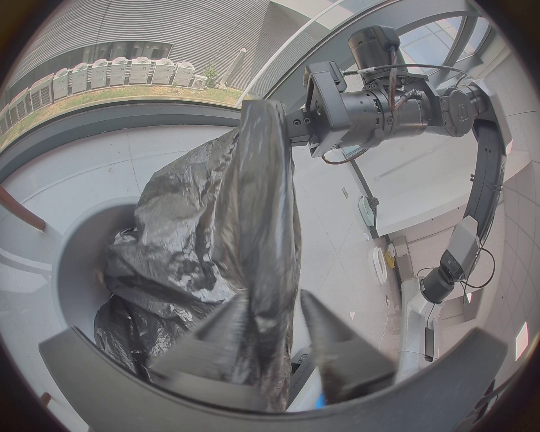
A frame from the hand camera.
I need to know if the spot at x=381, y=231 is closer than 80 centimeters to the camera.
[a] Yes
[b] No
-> [b]
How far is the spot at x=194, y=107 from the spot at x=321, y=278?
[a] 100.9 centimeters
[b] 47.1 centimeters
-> [a]
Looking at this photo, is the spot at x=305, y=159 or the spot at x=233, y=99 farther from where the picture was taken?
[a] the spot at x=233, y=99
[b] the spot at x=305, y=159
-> [b]
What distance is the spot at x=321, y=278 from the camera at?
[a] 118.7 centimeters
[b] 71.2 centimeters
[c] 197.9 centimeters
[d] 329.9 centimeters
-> [b]
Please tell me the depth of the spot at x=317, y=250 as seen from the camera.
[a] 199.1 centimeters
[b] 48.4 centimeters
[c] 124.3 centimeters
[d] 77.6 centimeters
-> [d]
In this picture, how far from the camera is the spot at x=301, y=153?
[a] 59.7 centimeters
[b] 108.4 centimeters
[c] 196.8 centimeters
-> [b]
